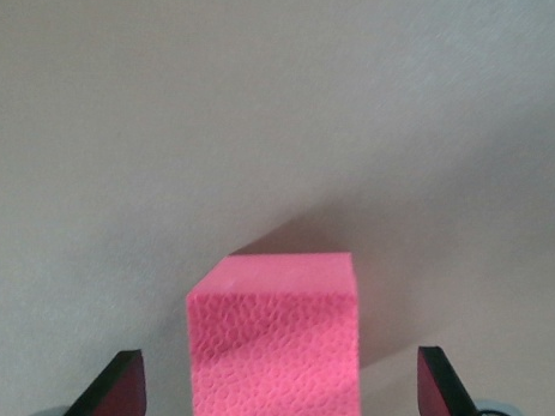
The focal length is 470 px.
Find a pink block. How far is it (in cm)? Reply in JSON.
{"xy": [273, 318], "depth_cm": 16.1}
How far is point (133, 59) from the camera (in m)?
0.22
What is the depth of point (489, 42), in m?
0.21
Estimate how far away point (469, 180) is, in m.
0.21
